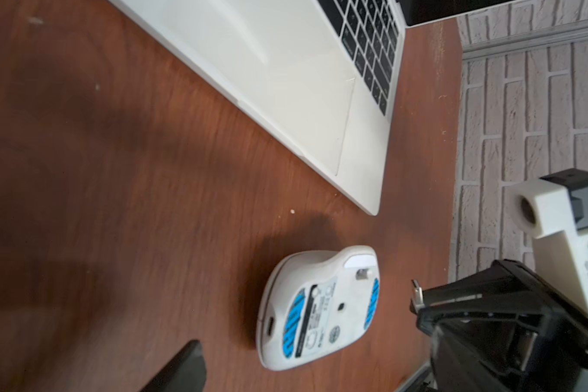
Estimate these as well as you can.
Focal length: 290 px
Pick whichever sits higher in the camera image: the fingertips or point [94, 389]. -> The fingertips.
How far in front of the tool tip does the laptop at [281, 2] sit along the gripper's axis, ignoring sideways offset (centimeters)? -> 11.7
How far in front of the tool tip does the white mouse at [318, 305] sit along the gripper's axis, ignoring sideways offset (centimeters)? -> 5.0
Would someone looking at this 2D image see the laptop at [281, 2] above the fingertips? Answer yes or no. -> Yes.
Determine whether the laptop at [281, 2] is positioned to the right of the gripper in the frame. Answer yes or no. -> No.
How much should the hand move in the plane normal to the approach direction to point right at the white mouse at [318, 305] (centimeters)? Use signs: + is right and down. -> -0.2, 3.9
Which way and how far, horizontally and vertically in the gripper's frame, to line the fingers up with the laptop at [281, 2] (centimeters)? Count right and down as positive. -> -2.2, -9.8
